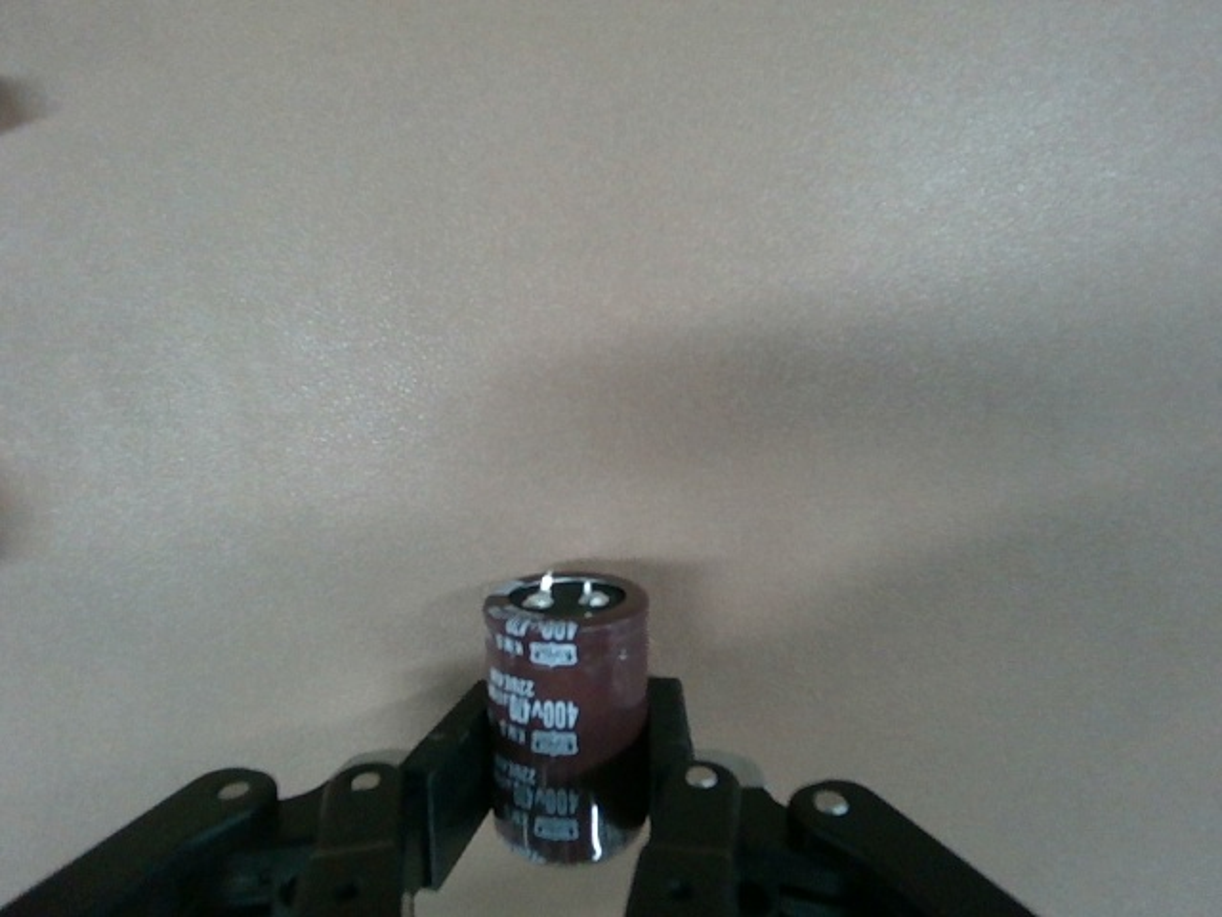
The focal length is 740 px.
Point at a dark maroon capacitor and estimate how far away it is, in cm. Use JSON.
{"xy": [566, 631], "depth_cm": 12.2}
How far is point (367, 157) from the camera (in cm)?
15.3
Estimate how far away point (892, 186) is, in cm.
15.4
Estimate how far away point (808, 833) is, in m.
0.10
